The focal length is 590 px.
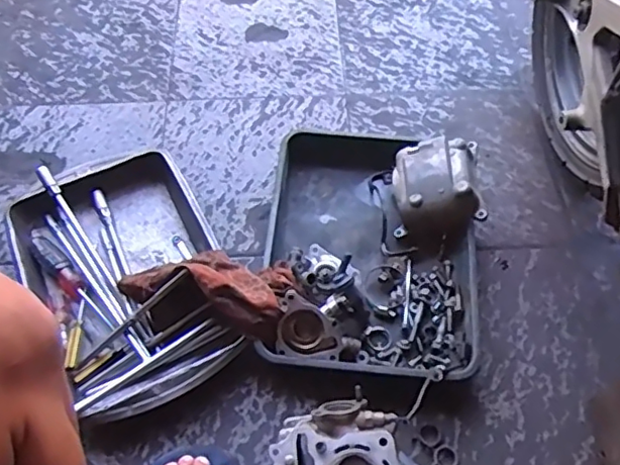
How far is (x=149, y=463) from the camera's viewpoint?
26.48 inches

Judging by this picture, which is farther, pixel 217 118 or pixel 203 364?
pixel 217 118

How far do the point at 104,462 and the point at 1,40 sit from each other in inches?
30.46

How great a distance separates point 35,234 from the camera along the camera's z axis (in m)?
0.796

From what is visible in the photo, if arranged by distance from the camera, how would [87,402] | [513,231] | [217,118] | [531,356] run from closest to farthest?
[87,402] → [531,356] → [513,231] → [217,118]

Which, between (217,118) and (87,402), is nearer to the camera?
(87,402)

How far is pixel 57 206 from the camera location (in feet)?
2.691

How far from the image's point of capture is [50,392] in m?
0.356

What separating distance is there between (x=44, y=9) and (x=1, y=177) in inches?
15.08

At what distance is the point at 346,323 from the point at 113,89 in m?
0.563

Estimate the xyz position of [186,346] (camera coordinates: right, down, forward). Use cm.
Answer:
(-15.4, 14.1, 73.0)

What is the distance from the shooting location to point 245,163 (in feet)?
2.955

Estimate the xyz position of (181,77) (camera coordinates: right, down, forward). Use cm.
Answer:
(-22.0, -26.4, 98.6)

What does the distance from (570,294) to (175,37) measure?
2.507ft

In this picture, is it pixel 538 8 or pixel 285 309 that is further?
pixel 538 8

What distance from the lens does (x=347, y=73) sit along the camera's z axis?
3.272 ft

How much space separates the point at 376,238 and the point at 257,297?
0.695ft

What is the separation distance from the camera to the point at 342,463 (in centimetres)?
59.0

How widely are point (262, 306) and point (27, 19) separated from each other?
30.20 inches

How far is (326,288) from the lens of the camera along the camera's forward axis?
2.480 feet

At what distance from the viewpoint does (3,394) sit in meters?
0.321

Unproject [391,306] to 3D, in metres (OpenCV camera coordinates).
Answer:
(0.105, 0.096, 0.773)

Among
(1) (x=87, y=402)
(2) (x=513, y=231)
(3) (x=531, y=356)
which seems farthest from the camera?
(2) (x=513, y=231)
